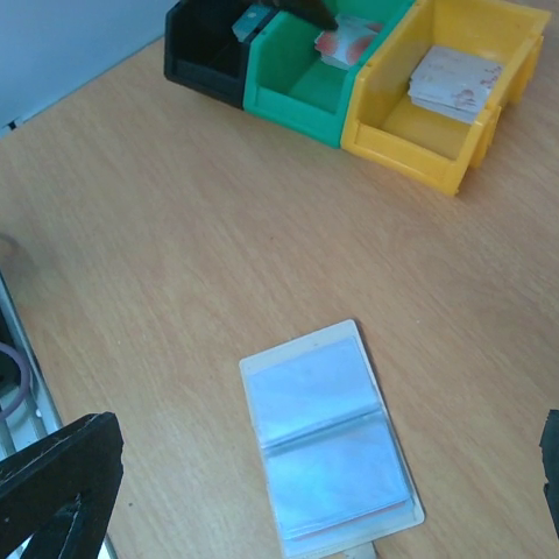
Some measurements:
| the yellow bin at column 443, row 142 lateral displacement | right 10.9 cm |
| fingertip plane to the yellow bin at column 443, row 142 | 39.1 cm |
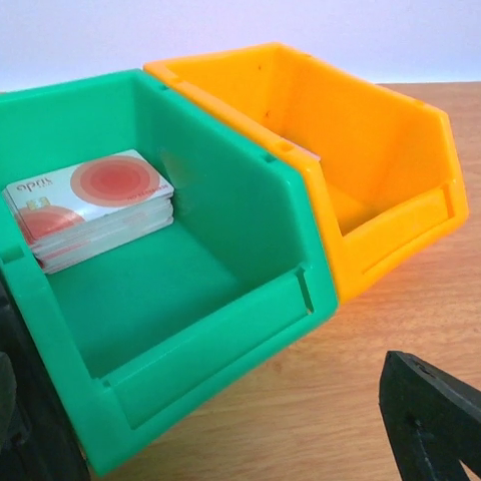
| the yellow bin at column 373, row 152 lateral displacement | right 11.3 cm |
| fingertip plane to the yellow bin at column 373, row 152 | 18.6 cm |
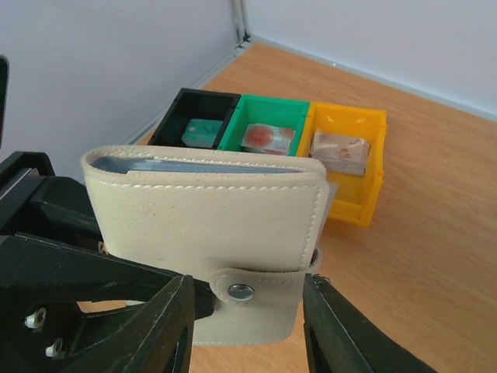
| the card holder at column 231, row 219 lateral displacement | left 0.6 cm |
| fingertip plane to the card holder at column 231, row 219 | 1.6 cm |
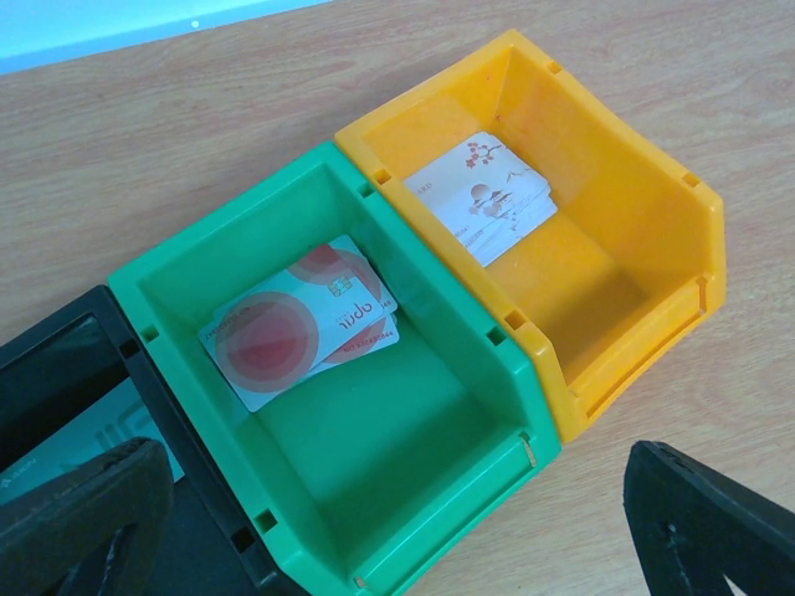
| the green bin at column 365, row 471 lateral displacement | left 1.7 cm |
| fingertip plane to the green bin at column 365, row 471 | 11.5 cm |
